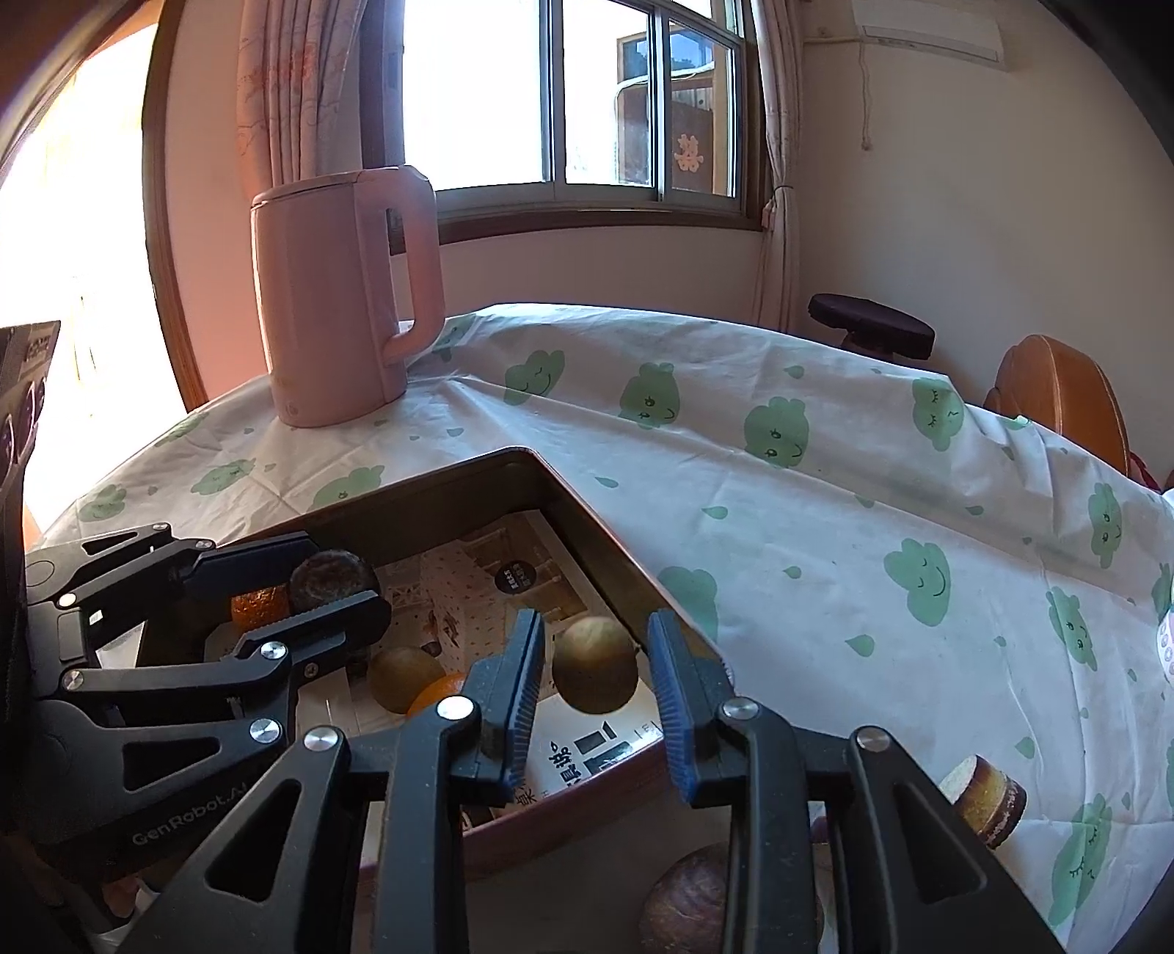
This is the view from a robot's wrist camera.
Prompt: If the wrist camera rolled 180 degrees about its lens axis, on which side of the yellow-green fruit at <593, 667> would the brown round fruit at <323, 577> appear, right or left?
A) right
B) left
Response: A

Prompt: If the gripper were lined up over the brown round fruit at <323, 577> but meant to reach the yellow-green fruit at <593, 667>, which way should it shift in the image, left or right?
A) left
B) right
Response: B

